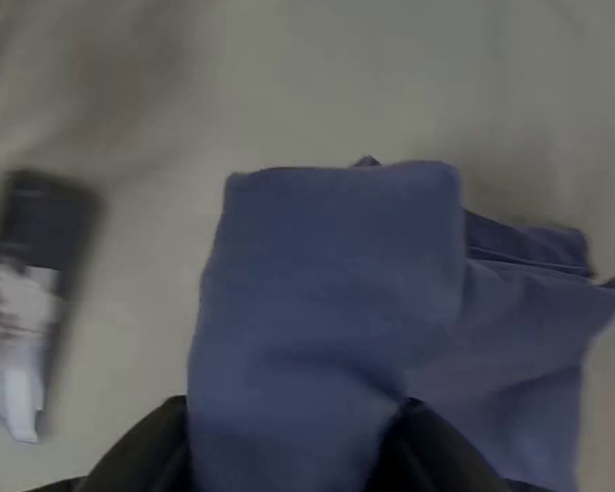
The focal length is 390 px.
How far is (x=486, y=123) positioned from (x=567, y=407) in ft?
0.55

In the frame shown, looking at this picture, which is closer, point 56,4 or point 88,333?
point 88,333

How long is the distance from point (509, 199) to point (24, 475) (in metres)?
0.34

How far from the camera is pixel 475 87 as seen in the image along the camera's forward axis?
0.675 ft

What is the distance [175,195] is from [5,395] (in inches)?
6.41

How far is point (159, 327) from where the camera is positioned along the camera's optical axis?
190 mm

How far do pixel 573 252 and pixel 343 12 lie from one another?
0.648ft

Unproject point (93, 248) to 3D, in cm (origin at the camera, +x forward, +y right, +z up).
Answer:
(19.6, -11.8, -0.3)

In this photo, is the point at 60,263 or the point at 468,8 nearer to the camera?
the point at 60,263

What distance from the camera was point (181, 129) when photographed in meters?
0.20

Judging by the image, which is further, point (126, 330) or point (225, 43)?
point (225, 43)

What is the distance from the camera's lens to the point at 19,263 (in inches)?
7.50

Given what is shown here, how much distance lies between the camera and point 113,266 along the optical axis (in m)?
0.20

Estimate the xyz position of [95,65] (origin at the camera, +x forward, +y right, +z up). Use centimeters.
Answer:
(21.2, -13.8, 11.6)

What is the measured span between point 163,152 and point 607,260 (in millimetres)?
265

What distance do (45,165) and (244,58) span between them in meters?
0.14

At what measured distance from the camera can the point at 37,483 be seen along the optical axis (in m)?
0.18

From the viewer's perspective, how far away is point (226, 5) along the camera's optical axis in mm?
216

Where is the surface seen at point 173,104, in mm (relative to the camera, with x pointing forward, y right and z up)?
(207, -77, 81)

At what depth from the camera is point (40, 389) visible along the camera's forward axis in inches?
7.17

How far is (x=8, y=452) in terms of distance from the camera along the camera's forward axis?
0.595 ft
